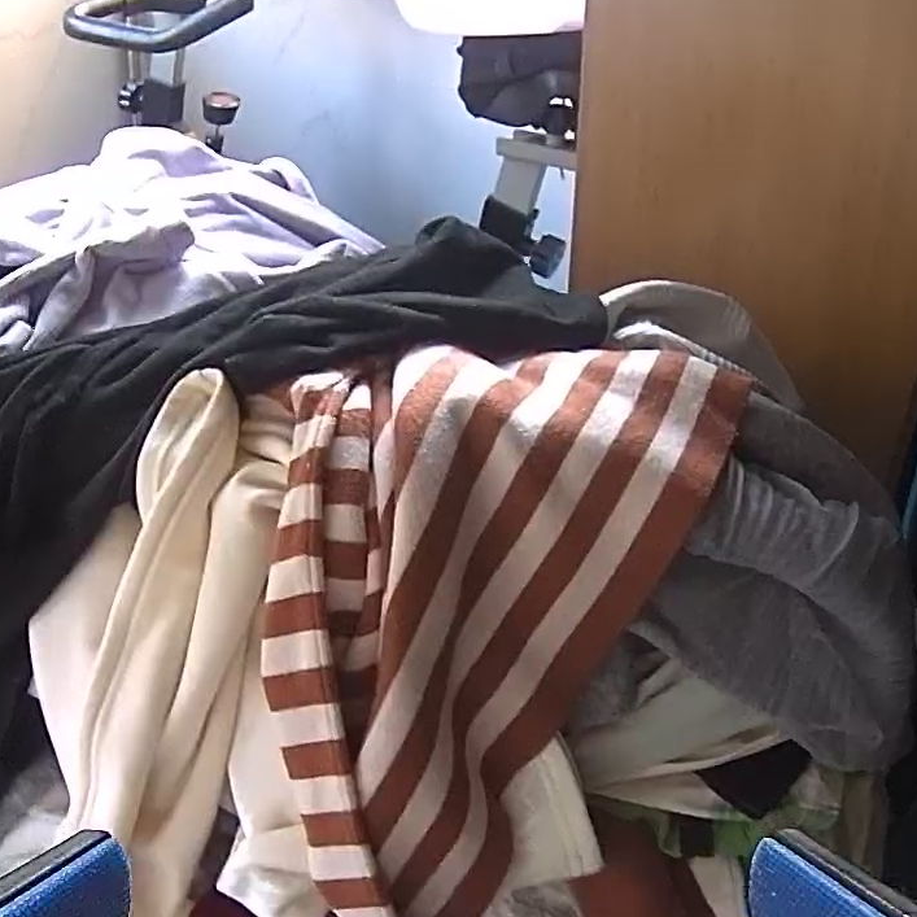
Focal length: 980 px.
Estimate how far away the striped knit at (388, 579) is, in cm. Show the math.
Real size ~ 15.9 cm
Edges: (278, 521), (585, 683)
Size in pixels = sqrt((585 - 278)**2 + (683 - 521)**2) = 347 px
Depth = focal length * real size / size in pixels = 980 * 15.9 / 347 = 44.9 cm
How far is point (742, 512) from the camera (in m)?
0.431
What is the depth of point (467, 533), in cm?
43.9
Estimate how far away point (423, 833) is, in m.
0.433
